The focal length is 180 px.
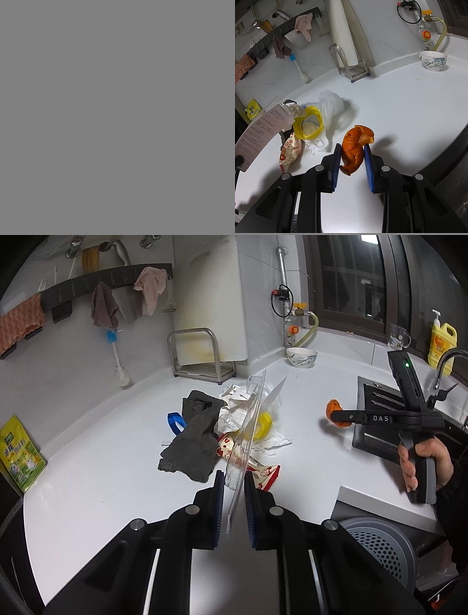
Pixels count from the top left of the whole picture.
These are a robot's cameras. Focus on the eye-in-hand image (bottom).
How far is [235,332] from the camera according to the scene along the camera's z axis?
0.40 meters

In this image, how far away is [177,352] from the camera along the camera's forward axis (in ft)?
1.82

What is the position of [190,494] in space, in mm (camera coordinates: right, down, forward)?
(-59, 87, 230)

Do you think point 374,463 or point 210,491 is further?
point 374,463

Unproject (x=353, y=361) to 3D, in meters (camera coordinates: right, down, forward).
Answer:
(0.483, -0.281, 0.565)

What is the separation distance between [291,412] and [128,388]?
0.48 metres

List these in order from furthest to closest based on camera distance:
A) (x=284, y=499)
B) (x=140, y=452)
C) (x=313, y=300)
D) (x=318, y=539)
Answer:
(x=313, y=300), (x=140, y=452), (x=284, y=499), (x=318, y=539)

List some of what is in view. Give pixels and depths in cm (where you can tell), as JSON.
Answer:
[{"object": "packet", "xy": [264, 475], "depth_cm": 21.2}, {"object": "bin", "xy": [379, 545]}]

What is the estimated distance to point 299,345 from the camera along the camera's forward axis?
2.124 feet

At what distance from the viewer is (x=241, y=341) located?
409 millimetres

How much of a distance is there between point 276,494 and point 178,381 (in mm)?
489

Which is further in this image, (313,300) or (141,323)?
(313,300)

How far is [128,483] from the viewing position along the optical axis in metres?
0.25

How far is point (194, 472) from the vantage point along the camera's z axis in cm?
24.8

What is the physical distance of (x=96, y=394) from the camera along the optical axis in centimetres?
40.1

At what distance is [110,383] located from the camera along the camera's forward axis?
0.43 meters

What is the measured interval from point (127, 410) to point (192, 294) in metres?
0.39

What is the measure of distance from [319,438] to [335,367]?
0.48 m
